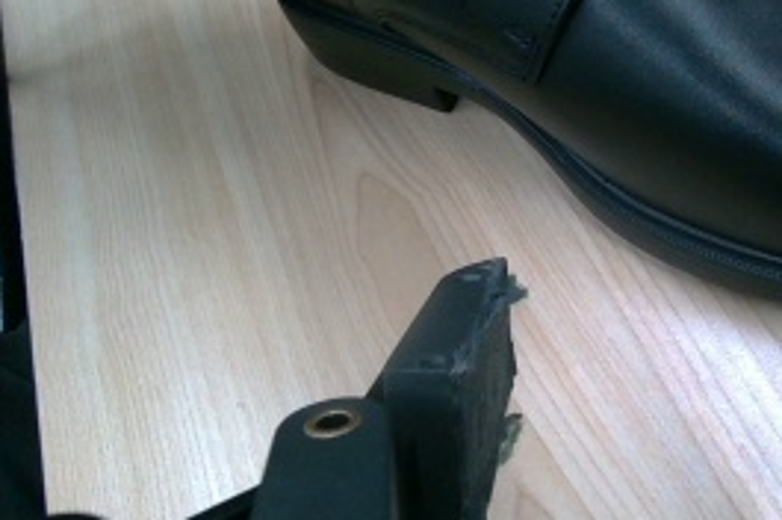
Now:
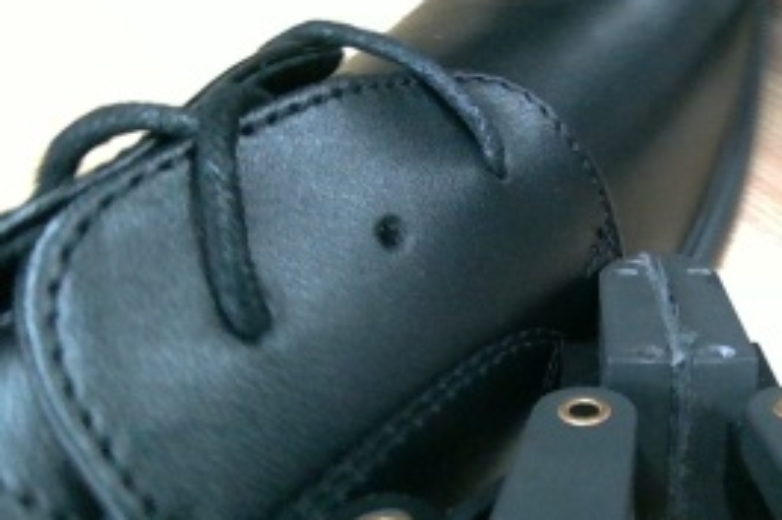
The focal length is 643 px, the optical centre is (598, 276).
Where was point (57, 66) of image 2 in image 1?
out of view
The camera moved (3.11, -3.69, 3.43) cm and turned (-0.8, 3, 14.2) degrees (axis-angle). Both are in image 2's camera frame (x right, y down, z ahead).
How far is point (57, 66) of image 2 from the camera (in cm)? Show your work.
Same point in image 1: out of view, so can't triangulate
Estimated depth ≈ 25.4 cm
